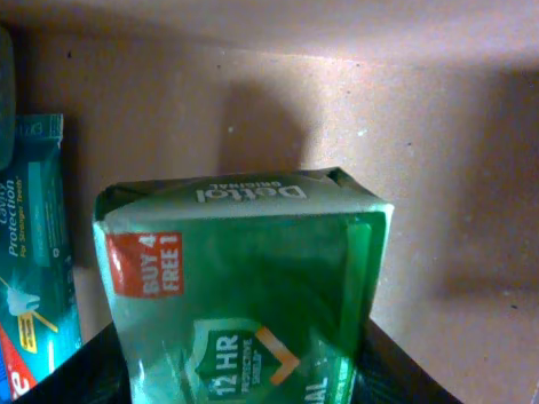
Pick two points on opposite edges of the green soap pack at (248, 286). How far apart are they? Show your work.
Physical span ≈ 4.6 cm
Endpoints: (104, 286), (375, 286)
Span in the image = 375 - 104 = 271 px
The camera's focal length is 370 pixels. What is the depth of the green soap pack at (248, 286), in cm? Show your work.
Distance = focal length · physical span / span in the image = 370 · 4.6 / 271 = 6.3 cm
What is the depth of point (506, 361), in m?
0.109
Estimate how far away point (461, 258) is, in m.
0.102
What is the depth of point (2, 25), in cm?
8.9
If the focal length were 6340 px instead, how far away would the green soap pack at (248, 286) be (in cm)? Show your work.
Distance = focal length · physical span / span in the image = 6340 · 4.6 / 271 = 107.6 cm
